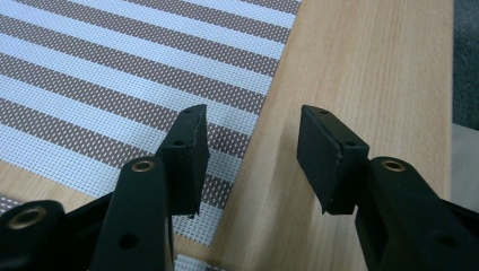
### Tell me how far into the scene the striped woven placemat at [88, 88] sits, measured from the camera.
120 millimetres

